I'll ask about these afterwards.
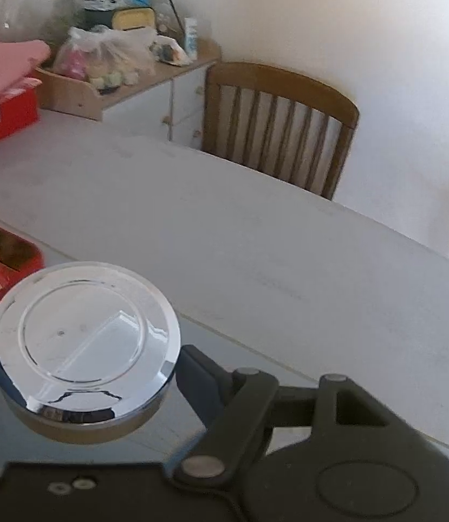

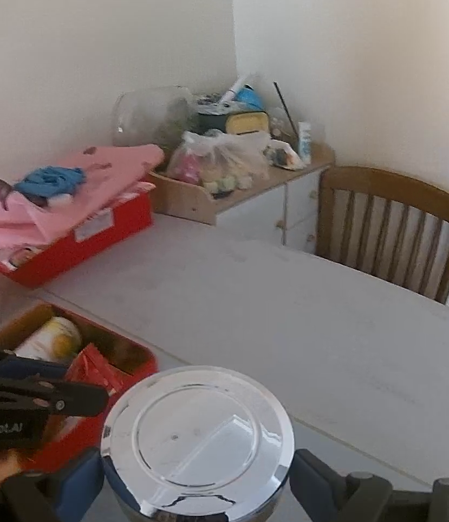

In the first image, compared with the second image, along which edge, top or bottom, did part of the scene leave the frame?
top

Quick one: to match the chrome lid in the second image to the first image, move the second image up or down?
up

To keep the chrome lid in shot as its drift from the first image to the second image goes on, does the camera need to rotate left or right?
right

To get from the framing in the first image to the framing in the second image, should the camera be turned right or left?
left

